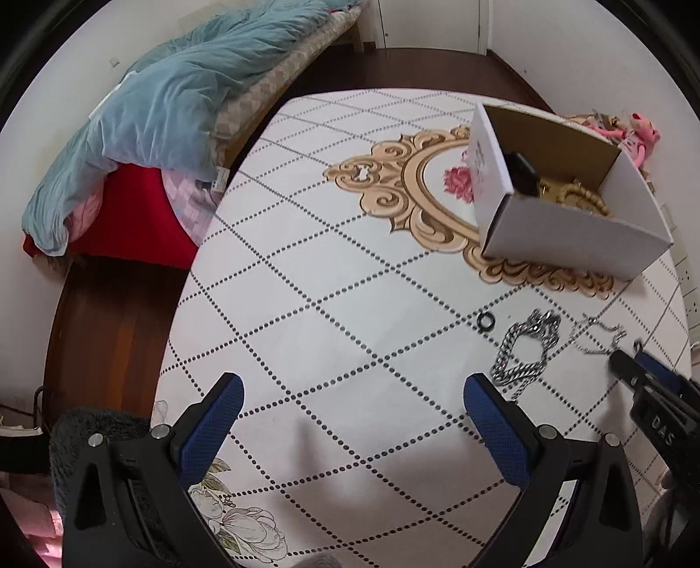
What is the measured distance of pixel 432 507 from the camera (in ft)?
0.415

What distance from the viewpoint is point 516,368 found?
0.501 ft

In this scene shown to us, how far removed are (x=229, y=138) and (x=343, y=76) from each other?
139.0cm

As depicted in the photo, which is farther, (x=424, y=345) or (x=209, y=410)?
(x=424, y=345)

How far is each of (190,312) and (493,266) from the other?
10.07 inches

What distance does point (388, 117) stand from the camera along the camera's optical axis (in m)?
0.279

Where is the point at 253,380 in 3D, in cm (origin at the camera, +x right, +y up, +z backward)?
(-7.1, -6.1, -17.8)

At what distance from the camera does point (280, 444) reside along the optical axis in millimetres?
158

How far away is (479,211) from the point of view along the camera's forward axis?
0.622 feet

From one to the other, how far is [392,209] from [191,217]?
359 millimetres

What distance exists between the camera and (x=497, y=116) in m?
0.171

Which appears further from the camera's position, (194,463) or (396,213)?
(396,213)

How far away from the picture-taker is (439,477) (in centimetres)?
13.5

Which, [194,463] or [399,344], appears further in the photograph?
[399,344]

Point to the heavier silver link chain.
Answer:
[527,349]

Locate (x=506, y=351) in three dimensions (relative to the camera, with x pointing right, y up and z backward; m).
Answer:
(0.105, -0.038, -0.158)

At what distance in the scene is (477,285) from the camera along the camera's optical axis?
0.180m

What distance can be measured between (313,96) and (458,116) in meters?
0.227
